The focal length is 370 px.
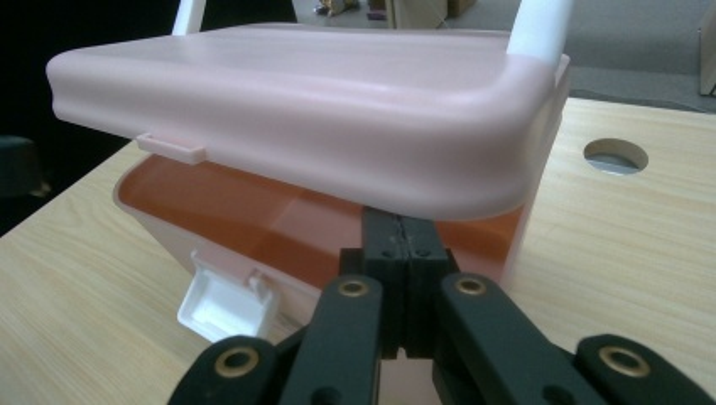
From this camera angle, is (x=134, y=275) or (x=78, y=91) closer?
(x=78, y=91)

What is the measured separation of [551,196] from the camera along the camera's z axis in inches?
12.31

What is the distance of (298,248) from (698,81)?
1.678 meters

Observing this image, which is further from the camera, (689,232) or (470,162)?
(689,232)

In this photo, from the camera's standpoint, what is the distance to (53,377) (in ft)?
0.914

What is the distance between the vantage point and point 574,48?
5.207 feet

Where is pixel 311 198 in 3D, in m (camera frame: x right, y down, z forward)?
(-0.042, -0.005, 0.345)

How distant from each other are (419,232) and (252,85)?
2.33 inches

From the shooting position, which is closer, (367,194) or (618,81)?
(367,194)

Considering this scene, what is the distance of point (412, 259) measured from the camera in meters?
0.078

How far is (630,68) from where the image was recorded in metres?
1.424

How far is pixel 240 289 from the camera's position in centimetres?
16.4

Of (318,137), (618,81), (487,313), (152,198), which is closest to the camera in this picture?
(487,313)

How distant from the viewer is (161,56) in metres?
0.152

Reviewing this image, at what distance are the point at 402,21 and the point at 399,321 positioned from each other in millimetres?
1795

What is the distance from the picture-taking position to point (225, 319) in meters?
0.169

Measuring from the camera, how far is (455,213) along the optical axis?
0.283 feet

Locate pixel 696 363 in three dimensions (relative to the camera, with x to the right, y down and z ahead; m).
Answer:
(0.195, 0.092, 0.209)

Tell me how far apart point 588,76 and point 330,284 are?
172.2 cm

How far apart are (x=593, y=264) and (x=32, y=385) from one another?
428 millimetres

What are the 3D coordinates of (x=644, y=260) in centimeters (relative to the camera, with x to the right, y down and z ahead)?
(20.5, 4.1, 25.9)

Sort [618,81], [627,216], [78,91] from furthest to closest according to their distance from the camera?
[618,81]
[627,216]
[78,91]

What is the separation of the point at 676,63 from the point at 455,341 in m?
1.877
